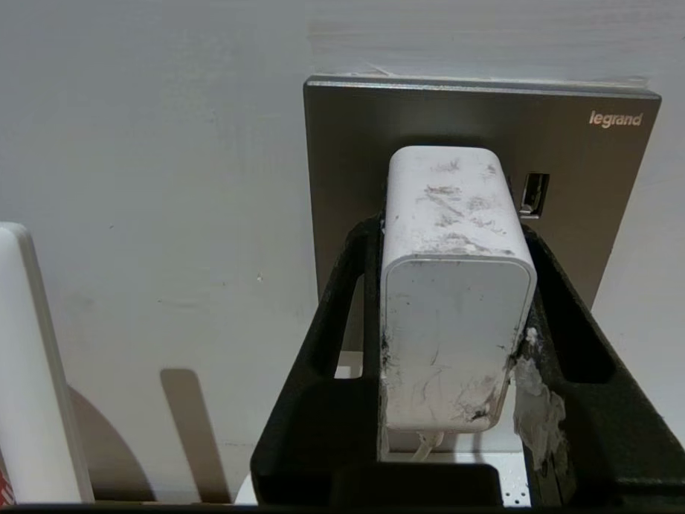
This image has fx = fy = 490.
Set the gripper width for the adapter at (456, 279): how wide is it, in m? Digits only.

0.031

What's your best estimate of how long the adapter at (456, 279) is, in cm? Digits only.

7.0

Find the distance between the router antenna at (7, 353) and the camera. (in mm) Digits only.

92

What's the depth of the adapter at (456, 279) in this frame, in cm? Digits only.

9.6

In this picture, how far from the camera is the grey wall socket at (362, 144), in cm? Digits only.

12.3

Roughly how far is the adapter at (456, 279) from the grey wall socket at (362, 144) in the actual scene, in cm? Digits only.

4.7

